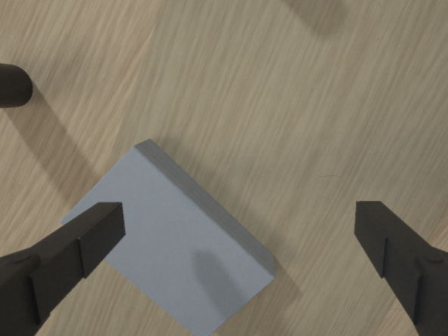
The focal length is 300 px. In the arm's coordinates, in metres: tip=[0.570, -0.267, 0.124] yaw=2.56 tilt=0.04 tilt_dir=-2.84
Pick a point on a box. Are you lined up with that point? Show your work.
Box: at (179, 241)
Where the gripper would land: (244, 173)
Gap right in the picture ≈ -0.037 m
Gap up in the picture ≈ -0.033 m
Picture right, in the arm's axes = (cos(yaw), sin(yaw)) = (cos(2.56), sin(2.56)) = (-0.836, 0.549)
Picture up, in the arm's axes = (-sin(yaw), cos(yaw)) = (-0.549, -0.836)
Move = gap right × picture right + gap up × picture up = -0.037 × (-0.836, 0.549) + (-0.033) × (-0.549, -0.836) = (0.049, 0.007) m
Goal = tip + move = (0.570, -0.267) + (0.049, 0.007) = (0.619, -0.260) m
Length of the move = √(0.049² + 0.007²) = 0.049 m
Lined up (within 0.02 m)? 0.049 ≥ 0.02, so no
